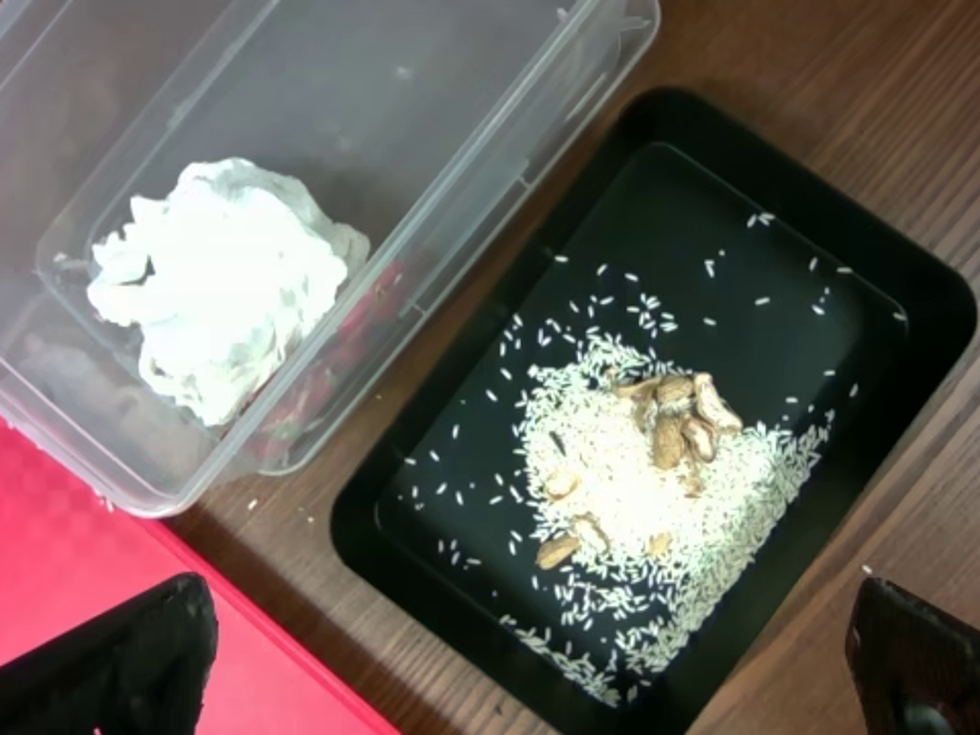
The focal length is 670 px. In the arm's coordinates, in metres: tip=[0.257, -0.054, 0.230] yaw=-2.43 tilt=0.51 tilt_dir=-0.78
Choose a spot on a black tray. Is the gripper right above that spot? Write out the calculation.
Black tray: pixel (684, 174)
Spot straight below the gripper: (554, 474)
Gap right in the picture: about 0.067 m
Gap up in the picture: about 0.152 m
Picture right, in the arm's axes = (cos(yaw), sin(yaw)) = (cos(-2.43), sin(-2.43)) = (-0.757, -0.653)
Picture up, in the arm's axes = (-sin(yaw), cos(yaw)) = (0.653, -0.757)
Move = gap right * picture right + gap up * picture up = 0.067 * (-0.757, -0.653) + 0.152 * (0.653, -0.757) = (0.049, -0.159) m
New position = tip + move = (0.257, -0.054) + (0.049, -0.159) = (0.306, -0.213) m
Length of the move = sqrt(0.049^2 + (-0.159)^2) = 0.166 m
Lined up (within 0.02 m)? 0.166 >= 0.02, so no
